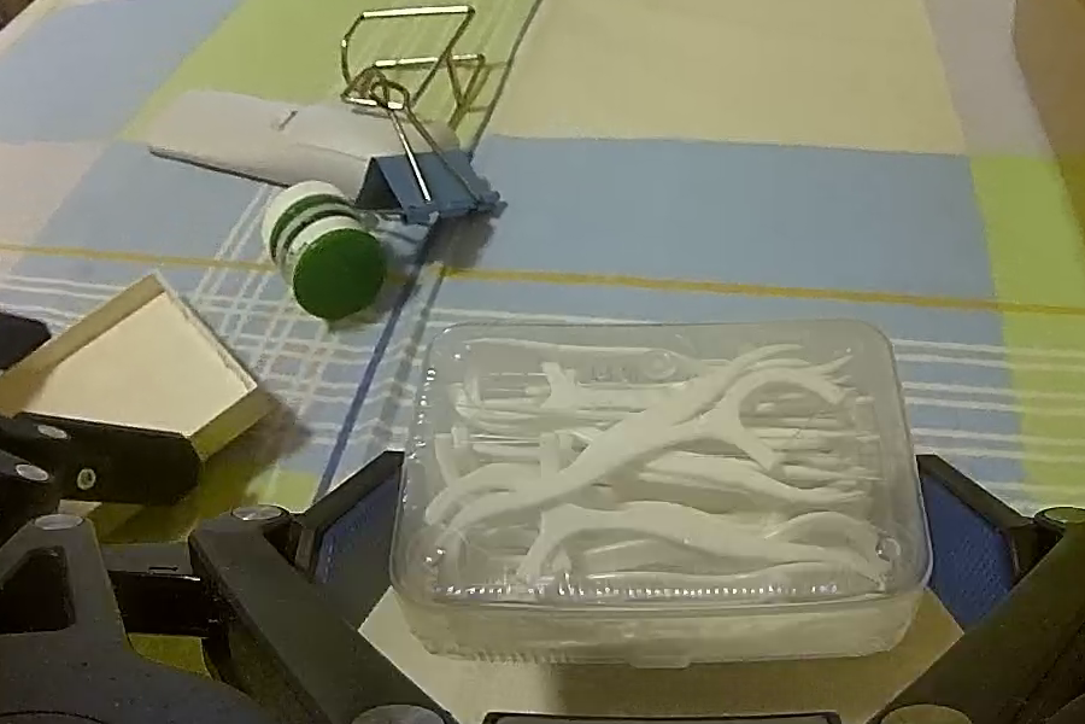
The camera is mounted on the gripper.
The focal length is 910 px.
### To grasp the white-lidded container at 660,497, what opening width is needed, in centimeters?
The white-lidded container at 660,497: about 7.2 cm.

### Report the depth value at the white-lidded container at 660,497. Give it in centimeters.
Close to 12.1 cm.

